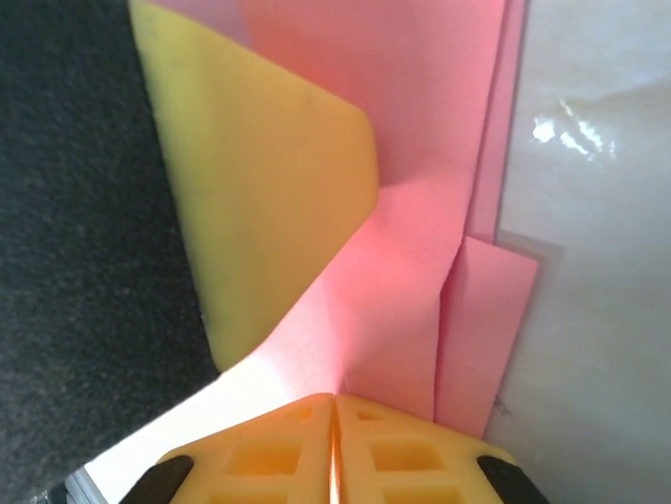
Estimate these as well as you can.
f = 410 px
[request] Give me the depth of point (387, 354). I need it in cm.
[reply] Its depth is about 8.1 cm.
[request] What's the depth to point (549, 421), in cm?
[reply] Close to 6.3 cm.
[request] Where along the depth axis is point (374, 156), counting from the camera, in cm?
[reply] Looks like 7.1 cm.
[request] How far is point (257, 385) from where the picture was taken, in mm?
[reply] Roughly 111 mm.
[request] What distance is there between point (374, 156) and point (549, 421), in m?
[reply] Roughly 0.051 m.
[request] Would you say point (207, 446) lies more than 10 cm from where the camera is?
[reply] No
